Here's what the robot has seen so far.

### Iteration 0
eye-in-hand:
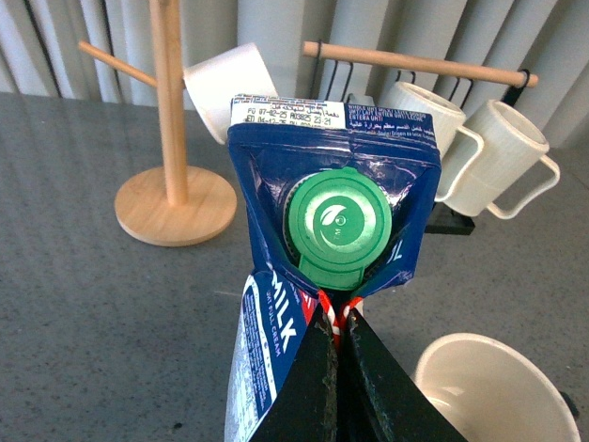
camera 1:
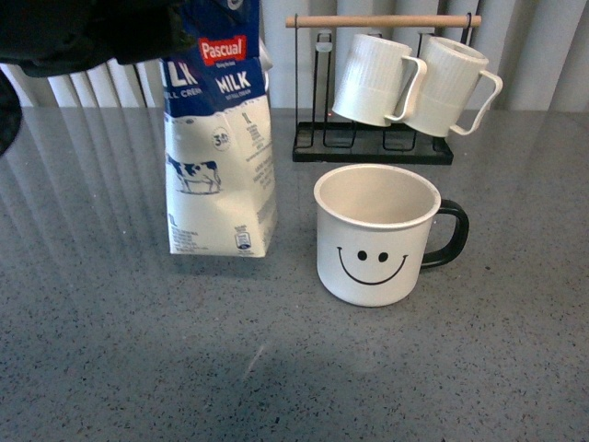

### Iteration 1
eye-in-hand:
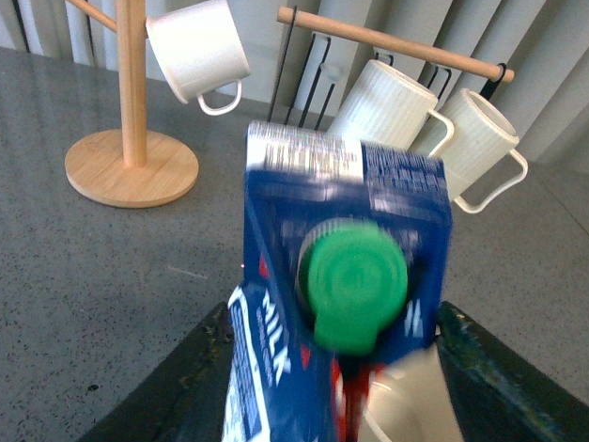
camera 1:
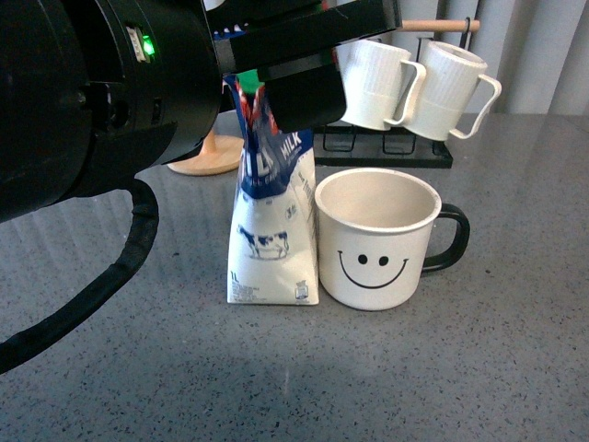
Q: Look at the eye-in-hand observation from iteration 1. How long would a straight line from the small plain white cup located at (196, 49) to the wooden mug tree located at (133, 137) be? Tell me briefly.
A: About 116mm apart.
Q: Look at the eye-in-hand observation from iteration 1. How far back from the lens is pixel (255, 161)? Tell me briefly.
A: Maybe 103mm.
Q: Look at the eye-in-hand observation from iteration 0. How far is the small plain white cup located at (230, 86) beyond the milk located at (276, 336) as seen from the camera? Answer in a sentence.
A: I'd say 209mm.
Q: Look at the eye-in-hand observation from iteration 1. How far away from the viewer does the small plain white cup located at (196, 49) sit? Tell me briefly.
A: Close to 301mm.
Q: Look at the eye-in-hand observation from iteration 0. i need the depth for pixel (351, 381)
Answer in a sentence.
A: The depth is 77mm.
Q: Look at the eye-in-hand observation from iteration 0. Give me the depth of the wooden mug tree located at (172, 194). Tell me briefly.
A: 398mm or so.
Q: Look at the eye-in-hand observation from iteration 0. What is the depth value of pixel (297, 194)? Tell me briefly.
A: 110mm.
